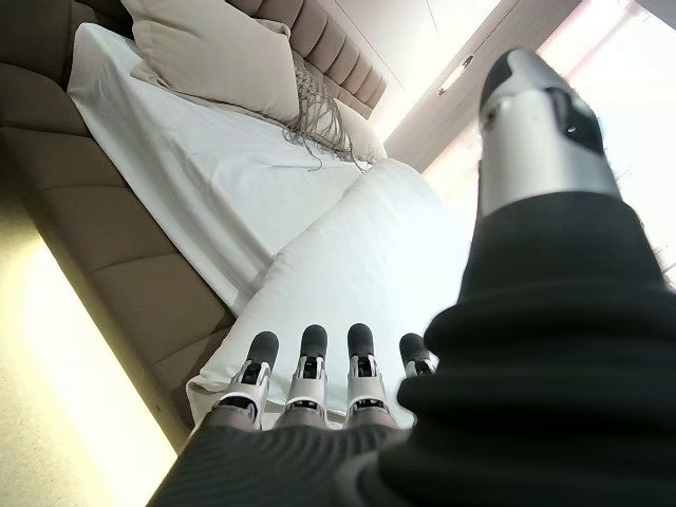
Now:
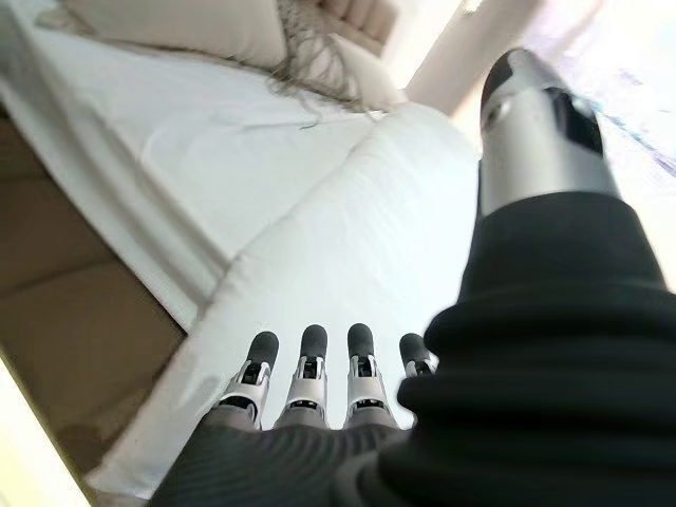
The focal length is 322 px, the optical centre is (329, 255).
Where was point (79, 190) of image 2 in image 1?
[153, 199]
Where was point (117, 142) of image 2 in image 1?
[192, 168]
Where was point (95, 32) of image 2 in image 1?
[170, 85]
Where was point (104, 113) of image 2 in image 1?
[184, 147]
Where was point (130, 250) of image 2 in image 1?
[191, 246]
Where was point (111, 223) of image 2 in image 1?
[177, 225]
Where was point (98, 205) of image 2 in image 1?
[168, 211]
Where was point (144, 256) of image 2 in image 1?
[202, 250]
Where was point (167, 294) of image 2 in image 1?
[218, 279]
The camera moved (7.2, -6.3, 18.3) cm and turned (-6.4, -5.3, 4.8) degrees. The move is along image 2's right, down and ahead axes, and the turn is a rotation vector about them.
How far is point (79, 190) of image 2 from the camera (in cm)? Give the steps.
Match in image 1: (153, 199)
Lens distortion: small
With the camera's turn undone = (153, 199) rotated by (6.4, 5.3, -4.8) degrees = (181, 178)
Parallax in x = 181 - 79 = 102 px
Pixels from centre = 181 - 329 = -148 px
Depth = (focal length * move right - pixels from centre * move ahead) / parallax = (322 * 7.2 - (-148) * 18.3) / 102 = (2318.4 - (-2708.4)) / 102 = 5026.8 / 102 = 49.3 cm
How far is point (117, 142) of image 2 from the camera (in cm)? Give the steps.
Match in image 1: (192, 168)
Lens distortion: small
With the camera's turn undone = (192, 168) rotated by (6.4, 5.3, -4.8) degrees = (214, 143)
Parallax in x = 214 - 117 = 97 px
Pixels from centre = 214 - 329 = -115 px
Depth = (focal length * move right - pixels from centre * move ahead) / parallax = (322 * 7.2 - (-115) * 18.3) / 97 = (2318.4 - (-2104.5)) / 97 = 4422.9 / 97 = 45.6 cm
